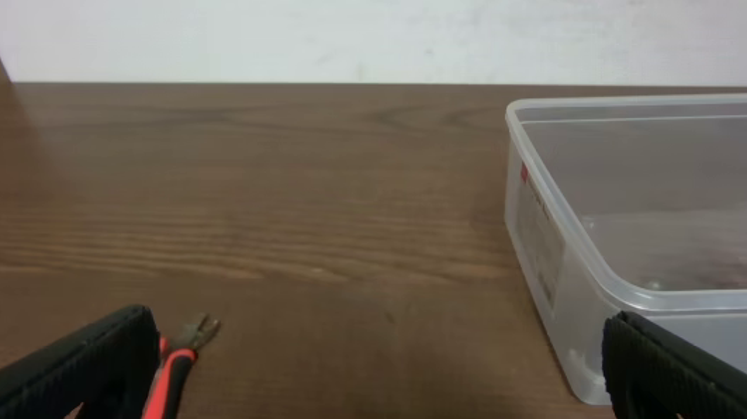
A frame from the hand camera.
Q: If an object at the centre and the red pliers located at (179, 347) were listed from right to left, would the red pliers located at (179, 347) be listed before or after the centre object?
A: after
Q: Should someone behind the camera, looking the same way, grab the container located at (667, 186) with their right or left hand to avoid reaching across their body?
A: right
